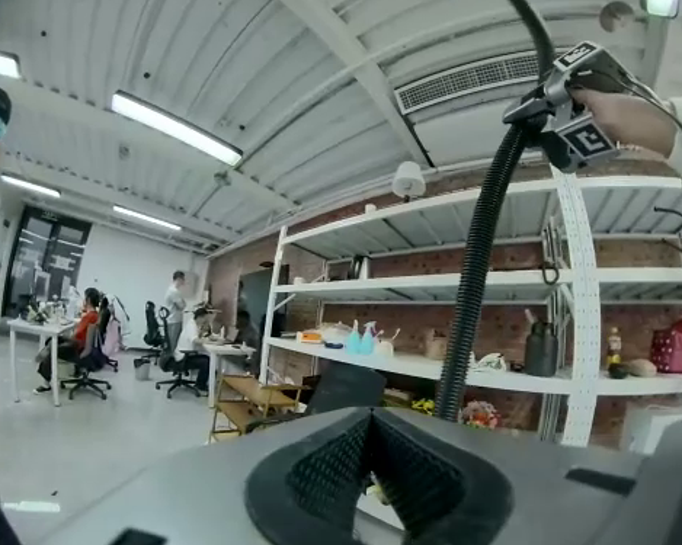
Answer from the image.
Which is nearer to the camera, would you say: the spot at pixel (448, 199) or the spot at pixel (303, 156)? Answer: spot at pixel (448, 199)
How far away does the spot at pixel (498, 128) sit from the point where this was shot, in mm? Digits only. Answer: 1194
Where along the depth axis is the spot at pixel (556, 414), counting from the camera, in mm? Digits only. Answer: 771
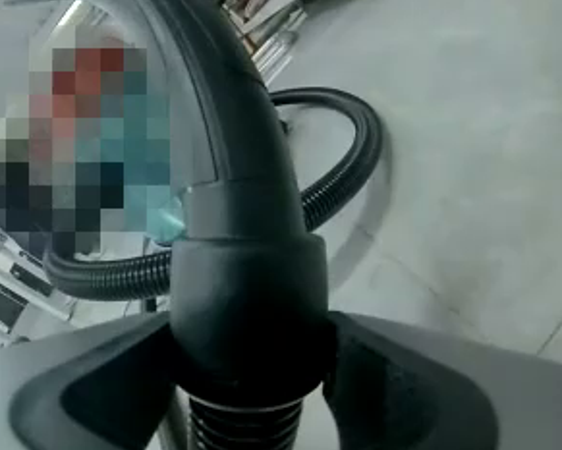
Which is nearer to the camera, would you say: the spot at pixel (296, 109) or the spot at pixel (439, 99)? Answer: spot at pixel (439, 99)
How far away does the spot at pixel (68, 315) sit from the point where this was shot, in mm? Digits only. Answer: 1509
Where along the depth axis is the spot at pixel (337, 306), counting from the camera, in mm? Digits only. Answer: 323
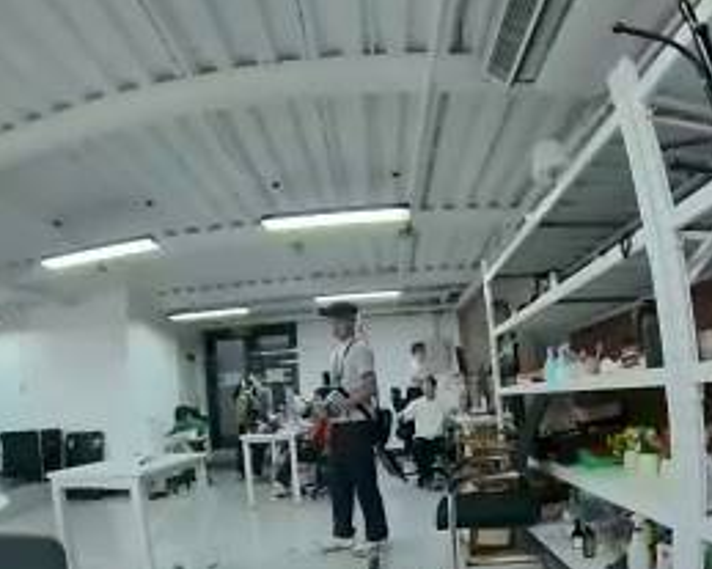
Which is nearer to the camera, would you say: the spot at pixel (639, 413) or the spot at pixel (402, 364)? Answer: spot at pixel (639, 413)
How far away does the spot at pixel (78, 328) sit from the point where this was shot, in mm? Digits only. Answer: 5627
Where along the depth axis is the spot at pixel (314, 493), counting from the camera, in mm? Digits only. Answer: 4421
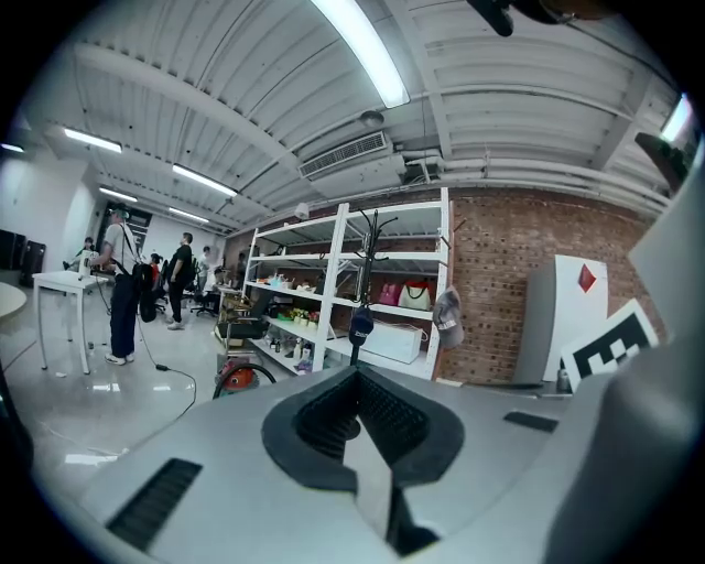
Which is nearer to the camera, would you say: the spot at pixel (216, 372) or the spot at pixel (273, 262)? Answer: spot at pixel (216, 372)
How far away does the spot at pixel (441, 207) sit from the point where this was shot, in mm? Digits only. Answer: 1140
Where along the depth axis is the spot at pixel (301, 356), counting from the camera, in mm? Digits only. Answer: 1950
